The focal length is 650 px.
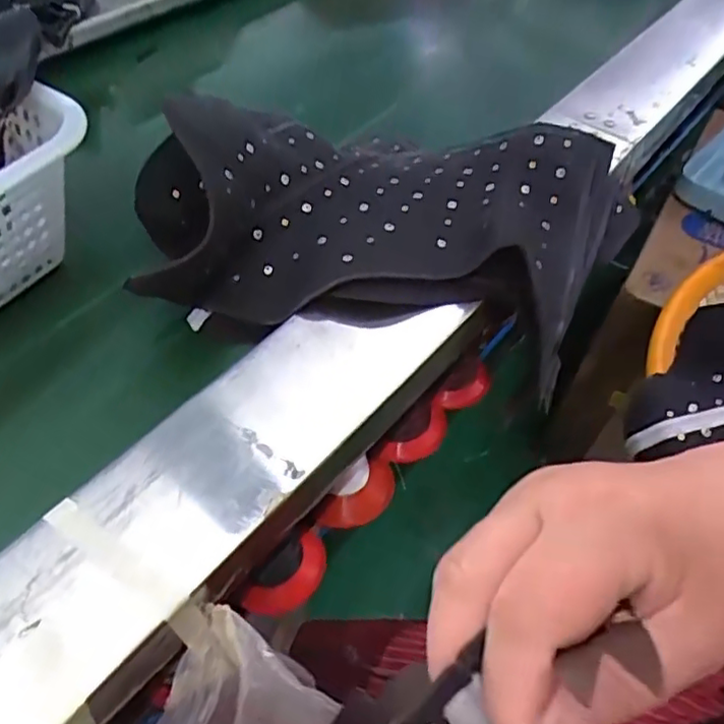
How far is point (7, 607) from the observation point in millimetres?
309

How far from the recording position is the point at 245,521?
13.55 inches

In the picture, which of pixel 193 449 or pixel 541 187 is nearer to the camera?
pixel 193 449

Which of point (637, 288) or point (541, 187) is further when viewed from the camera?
point (637, 288)

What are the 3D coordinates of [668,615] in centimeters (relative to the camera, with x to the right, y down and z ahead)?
(8.4, 7.0, 18.0)

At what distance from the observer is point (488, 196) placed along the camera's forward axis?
486 millimetres

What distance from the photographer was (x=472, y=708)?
0.576ft

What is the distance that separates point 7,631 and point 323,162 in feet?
1.248

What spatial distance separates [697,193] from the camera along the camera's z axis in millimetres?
992

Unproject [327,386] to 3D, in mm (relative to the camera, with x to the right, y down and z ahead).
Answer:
(-22, 16, 425)

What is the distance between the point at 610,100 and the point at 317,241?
2.035 feet

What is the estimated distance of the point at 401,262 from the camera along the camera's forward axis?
0.448 m

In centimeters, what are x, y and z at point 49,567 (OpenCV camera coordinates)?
(-15.3, 10.1, 32.1)

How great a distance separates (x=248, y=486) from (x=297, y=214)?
0.728ft

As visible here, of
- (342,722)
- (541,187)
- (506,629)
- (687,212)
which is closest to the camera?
(506,629)

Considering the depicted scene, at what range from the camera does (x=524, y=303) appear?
459mm

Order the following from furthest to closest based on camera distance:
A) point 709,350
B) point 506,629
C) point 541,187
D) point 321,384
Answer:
1. point 709,350
2. point 541,187
3. point 321,384
4. point 506,629

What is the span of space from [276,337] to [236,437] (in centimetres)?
7.7

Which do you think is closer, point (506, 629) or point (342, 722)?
point (506, 629)

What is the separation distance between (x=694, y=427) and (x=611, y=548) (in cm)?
39.9

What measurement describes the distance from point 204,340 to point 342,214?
136 mm

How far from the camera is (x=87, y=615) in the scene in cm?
30.7

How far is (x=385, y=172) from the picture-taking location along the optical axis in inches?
20.97
